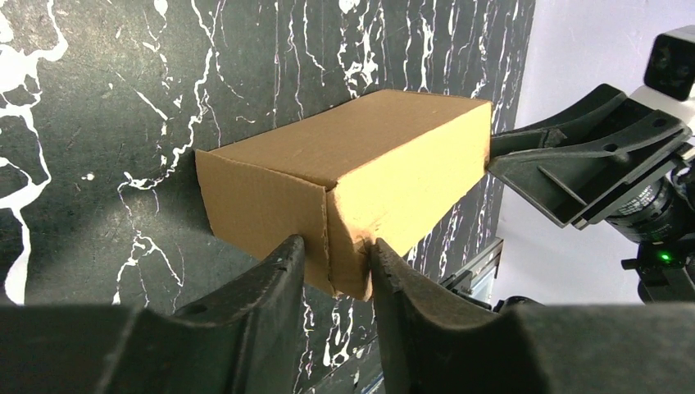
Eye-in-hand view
Who's closer to the camera, the surface at (642,363) or the surface at (38,287)?
the surface at (642,363)
In terms of distance to the camera, which is greater: the surface at (152,92) or the surface at (398,297)?
the surface at (152,92)
Could you estimate how far the box located at (352,164) is from the camera?
147 millimetres
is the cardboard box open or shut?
the cardboard box looks shut.
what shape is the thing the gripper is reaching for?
it's a rectangular block shape, longer than it is wide.
I'd like to know the distance between the surface at (38,287) and the box located at (352,164).
138 millimetres
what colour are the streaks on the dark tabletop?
white
